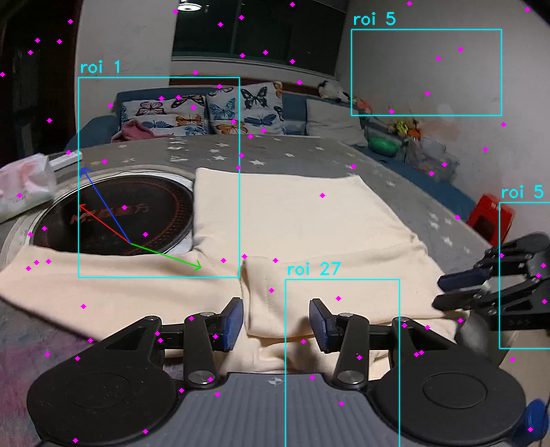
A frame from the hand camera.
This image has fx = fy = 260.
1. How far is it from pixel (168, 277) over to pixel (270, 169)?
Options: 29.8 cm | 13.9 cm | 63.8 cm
29.8 cm
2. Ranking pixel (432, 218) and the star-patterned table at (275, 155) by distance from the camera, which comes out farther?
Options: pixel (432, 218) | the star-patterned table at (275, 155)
the star-patterned table at (275, 155)
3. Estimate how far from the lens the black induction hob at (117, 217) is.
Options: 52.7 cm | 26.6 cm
26.6 cm
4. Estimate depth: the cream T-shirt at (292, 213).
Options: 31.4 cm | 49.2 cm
31.4 cm
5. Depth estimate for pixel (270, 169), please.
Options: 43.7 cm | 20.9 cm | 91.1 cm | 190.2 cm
43.7 cm
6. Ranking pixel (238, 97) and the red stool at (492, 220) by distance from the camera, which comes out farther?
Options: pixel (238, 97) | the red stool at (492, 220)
pixel (238, 97)
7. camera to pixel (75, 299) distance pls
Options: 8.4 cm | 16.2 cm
16.2 cm
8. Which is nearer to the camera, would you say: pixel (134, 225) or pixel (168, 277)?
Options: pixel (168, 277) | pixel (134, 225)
pixel (168, 277)
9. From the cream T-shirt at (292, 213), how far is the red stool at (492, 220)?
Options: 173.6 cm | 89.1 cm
173.6 cm
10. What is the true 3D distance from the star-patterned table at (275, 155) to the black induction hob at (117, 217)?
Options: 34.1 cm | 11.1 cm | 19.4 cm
34.1 cm
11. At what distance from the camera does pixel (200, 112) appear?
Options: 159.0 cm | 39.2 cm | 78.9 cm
159.0 cm
